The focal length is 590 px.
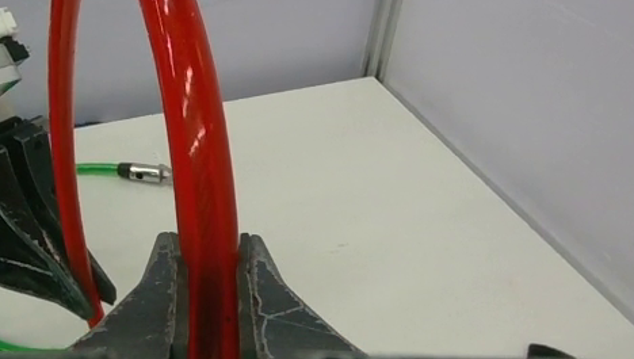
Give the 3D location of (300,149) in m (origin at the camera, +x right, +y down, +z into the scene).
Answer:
(-0.027, -0.042, 0.835)

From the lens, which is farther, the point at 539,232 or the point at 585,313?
the point at 539,232

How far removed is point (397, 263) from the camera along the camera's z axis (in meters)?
0.696

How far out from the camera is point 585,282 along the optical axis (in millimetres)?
719

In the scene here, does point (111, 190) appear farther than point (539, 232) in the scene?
No

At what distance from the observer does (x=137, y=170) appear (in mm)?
726

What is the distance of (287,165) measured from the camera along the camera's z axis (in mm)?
803

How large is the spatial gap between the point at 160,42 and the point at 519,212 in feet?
2.497

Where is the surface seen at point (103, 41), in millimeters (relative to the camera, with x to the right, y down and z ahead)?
(-298, -194, 782)

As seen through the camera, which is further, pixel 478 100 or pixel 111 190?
pixel 478 100

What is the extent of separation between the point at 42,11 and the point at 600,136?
27.06 inches

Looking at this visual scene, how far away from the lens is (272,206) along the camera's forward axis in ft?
2.425

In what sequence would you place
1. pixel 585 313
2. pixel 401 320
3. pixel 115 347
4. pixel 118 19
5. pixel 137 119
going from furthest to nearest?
pixel 137 119 > pixel 118 19 > pixel 585 313 > pixel 401 320 > pixel 115 347

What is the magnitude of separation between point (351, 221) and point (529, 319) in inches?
8.62

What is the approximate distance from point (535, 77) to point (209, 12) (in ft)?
1.446

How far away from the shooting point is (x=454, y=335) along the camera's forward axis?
63.1 centimetres

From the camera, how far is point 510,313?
66.6 cm

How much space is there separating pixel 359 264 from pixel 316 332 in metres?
0.605

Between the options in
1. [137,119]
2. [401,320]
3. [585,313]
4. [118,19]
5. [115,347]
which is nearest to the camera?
[115,347]

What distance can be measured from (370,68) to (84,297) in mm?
768

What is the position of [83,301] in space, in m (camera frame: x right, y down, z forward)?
(-0.147, 0.077, 0.350)

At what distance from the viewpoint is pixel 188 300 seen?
0.314ft

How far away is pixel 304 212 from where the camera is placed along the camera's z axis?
0.739 m
